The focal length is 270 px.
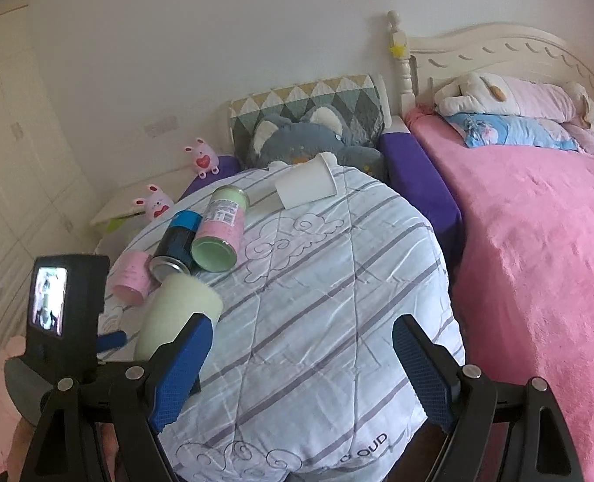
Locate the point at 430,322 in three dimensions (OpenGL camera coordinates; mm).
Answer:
(140, -85, -249)

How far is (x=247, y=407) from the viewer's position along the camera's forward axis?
0.688ft

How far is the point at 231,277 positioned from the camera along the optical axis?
352 millimetres

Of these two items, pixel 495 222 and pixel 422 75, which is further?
pixel 422 75

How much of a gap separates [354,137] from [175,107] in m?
0.996

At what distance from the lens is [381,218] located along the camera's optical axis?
1.206 ft

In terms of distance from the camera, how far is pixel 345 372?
0.218 metres

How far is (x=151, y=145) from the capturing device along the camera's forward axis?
4.691 ft

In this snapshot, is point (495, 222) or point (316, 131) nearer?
point (495, 222)

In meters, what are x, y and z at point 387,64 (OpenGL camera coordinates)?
(0.413, 0.814, -0.997)

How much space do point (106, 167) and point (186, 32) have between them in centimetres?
114.3

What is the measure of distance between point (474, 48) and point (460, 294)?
1.140 metres

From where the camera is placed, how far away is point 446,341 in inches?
10.15

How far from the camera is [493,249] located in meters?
0.467

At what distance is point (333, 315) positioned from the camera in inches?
10.58

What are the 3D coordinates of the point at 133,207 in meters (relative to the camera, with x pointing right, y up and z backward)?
(-0.913, 0.194, -1.303)

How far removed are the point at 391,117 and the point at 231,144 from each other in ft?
2.453

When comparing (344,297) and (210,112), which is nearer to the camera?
(344,297)

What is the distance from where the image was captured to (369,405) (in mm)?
194

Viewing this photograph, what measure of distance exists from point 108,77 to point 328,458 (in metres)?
1.935

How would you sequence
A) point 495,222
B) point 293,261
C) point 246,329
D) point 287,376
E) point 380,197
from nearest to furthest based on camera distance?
point 287,376 → point 246,329 → point 293,261 → point 380,197 → point 495,222

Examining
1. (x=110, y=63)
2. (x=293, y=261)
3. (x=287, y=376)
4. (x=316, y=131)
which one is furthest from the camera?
(x=110, y=63)

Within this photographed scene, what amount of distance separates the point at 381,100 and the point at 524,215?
74.5cm
